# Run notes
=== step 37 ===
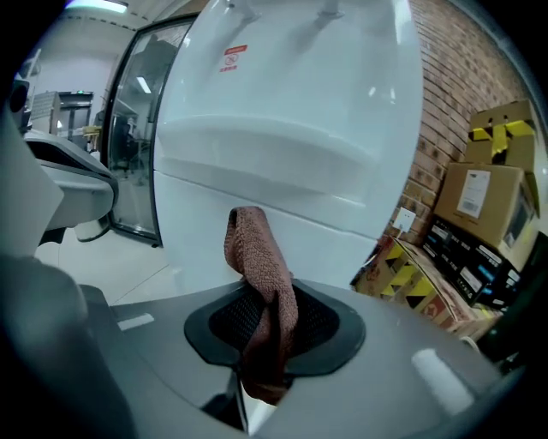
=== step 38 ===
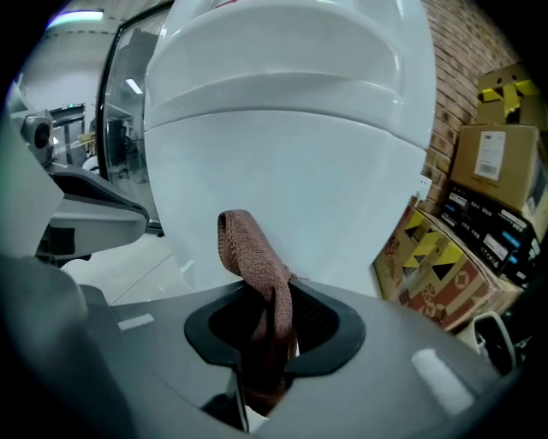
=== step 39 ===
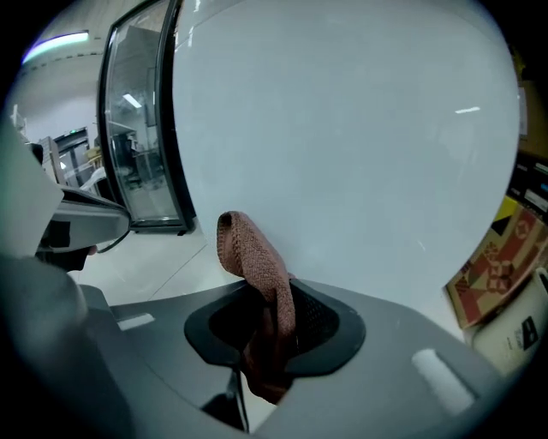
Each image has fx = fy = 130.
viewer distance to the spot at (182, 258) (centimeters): 34.0
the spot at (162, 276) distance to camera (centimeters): 27.8
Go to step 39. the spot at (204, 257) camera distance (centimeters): 34.6
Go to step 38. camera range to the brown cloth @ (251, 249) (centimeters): 7.9
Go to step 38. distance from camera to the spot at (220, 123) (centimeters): 7.6
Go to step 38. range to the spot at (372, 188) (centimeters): 6.6
